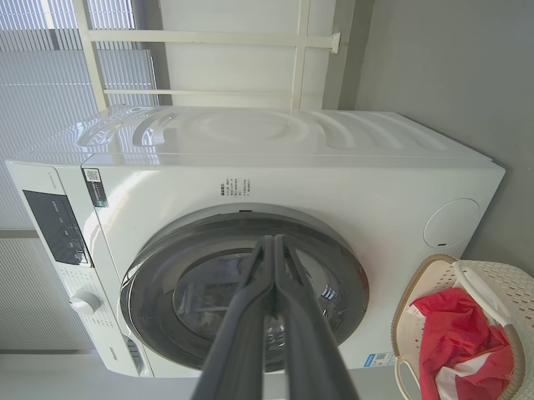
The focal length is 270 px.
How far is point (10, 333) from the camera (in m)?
1.636
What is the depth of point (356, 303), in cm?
49.3
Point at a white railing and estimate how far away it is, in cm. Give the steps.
Location: (299, 40)
Endpoints: (84, 55), (304, 55)
Size in the image = 304 - 84 = 220 px
Real size ~ 70.9 cm
Depth = focal length * real size / size in the image = 270 * 70.9 / 220 = 87.0 cm
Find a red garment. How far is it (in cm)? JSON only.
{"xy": [459, 338], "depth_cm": 40.3}
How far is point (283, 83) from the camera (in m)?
1.008
